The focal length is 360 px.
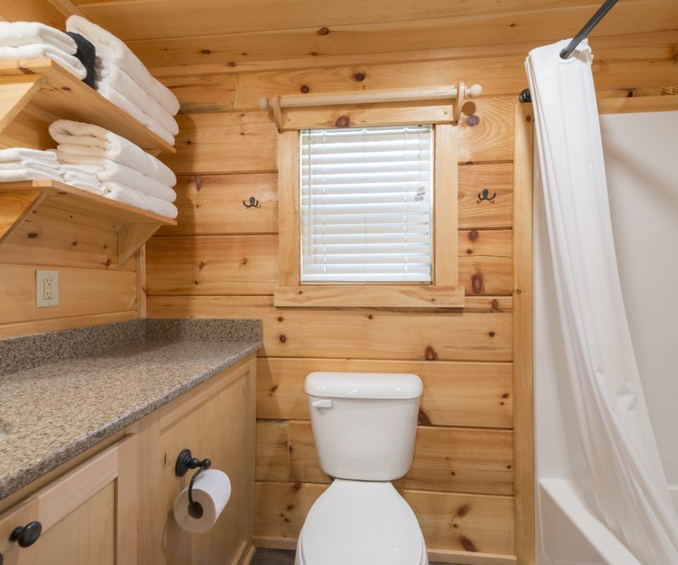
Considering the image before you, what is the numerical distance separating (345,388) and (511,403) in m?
0.66

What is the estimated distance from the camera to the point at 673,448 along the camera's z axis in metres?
1.32

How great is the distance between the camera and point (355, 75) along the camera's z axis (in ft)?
4.78

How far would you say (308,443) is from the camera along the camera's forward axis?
4.85 ft

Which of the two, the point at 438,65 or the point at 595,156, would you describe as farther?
the point at 438,65

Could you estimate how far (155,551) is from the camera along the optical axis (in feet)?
2.74

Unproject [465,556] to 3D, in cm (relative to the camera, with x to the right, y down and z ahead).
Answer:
(48, 105, 140)

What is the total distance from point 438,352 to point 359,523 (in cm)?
65

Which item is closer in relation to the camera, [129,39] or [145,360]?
[145,360]

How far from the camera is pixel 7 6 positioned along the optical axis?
102 centimetres

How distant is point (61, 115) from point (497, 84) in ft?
4.89

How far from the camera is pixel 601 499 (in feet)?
3.53

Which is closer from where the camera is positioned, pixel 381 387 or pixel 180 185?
pixel 381 387

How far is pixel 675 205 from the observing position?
131 cm

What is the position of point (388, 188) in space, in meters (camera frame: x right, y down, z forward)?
(0.19, -0.37, 1.44)

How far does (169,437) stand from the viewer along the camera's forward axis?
0.88 metres

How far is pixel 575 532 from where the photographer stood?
109 centimetres

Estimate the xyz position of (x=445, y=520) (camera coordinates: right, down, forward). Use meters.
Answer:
(0.41, 0.93, 1.42)

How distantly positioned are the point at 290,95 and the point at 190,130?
460 millimetres

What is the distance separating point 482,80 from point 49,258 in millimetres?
1640

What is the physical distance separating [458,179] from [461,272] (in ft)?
1.17
